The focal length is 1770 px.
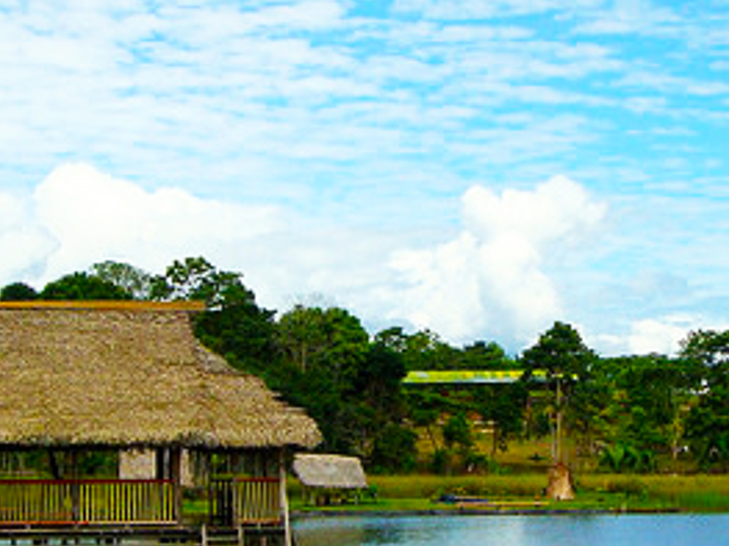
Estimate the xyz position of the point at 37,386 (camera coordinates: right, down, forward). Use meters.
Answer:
(-5.82, 2.03, 31.87)

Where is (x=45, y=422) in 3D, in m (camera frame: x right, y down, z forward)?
(-5.49, 2.58, 30.82)

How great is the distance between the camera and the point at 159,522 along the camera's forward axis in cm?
3230

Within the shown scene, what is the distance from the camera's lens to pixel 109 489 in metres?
32.5

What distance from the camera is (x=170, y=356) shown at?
109 feet

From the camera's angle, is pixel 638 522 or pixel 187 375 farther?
pixel 638 522

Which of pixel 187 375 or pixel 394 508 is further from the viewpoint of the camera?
pixel 394 508

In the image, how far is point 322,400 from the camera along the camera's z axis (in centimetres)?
7646

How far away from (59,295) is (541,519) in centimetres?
2557

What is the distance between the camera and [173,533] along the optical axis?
32.4 meters

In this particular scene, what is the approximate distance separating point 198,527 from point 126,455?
3806mm

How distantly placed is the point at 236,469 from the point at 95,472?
8368 millimetres

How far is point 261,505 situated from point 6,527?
478 centimetres

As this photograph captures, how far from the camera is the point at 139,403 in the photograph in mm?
31511

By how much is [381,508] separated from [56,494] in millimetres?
39120

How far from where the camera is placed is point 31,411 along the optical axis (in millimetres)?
31093

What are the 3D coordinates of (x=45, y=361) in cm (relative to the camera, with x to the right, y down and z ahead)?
(-582, 162, 3268)

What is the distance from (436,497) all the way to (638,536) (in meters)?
21.8

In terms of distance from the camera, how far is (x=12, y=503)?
106ft

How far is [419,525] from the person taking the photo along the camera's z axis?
202 feet
